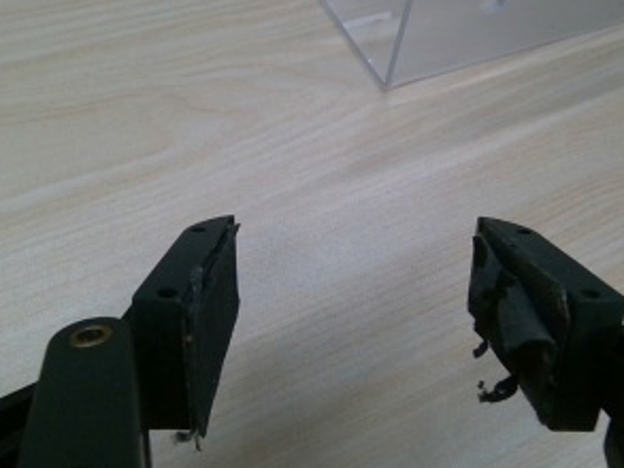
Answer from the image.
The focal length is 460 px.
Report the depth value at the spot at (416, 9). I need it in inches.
6.3 in

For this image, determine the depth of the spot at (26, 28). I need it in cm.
19.4 cm

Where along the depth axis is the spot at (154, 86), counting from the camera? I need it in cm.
18.3 cm

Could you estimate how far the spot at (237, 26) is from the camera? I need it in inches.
7.8 in

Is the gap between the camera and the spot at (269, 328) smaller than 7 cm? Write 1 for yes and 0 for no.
0

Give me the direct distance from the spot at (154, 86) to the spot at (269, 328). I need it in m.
0.108 m

